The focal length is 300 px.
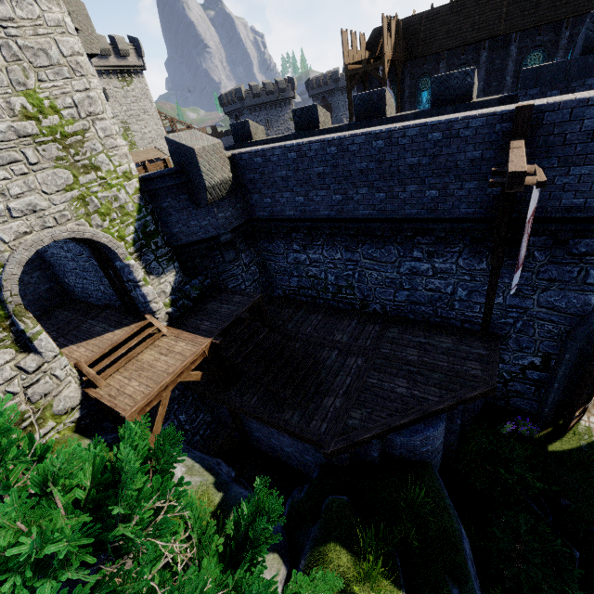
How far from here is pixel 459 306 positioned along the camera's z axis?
420 inches

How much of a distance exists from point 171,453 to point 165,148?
5091 centimetres

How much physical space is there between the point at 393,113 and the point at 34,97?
1220 centimetres

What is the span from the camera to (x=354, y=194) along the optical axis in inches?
389

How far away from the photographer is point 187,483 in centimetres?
305

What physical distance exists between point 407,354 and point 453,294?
2660mm

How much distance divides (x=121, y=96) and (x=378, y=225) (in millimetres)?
44470

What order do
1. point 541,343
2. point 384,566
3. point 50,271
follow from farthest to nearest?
point 50,271
point 541,343
point 384,566

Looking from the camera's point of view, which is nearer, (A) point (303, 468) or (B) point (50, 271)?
(A) point (303, 468)

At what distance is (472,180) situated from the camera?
26.2 ft

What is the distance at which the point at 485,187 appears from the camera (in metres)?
7.93

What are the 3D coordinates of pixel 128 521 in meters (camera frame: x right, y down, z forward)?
(-1.25, 1.66, 2.20)

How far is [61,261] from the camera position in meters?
13.2

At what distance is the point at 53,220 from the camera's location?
8.12 metres

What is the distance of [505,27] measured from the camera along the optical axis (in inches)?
896

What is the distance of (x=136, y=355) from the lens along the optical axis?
32.7 ft

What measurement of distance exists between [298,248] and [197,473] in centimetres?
897

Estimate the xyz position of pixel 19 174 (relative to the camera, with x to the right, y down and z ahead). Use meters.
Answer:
(-6.94, -3.07, 7.41)

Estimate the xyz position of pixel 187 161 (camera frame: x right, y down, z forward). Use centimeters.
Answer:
(-363, -449, 988)

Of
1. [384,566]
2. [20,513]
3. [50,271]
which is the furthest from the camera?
[50,271]

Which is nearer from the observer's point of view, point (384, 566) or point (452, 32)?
point (384, 566)

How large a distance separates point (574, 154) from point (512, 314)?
500 centimetres
